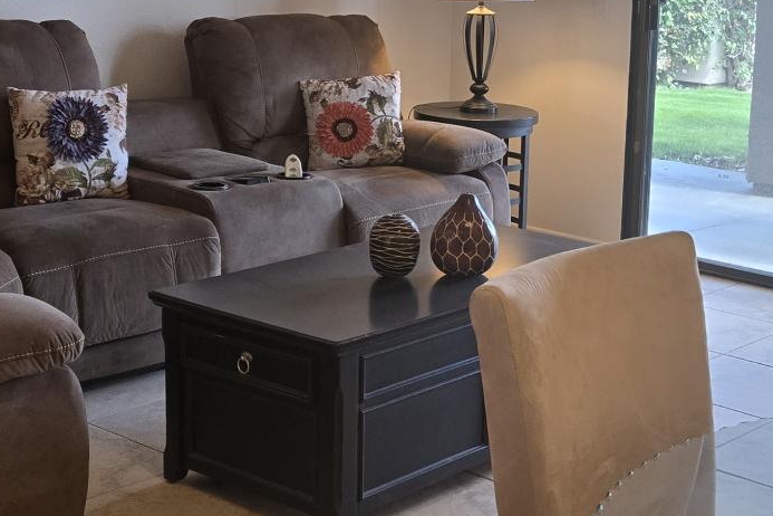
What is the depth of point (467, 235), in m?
3.53
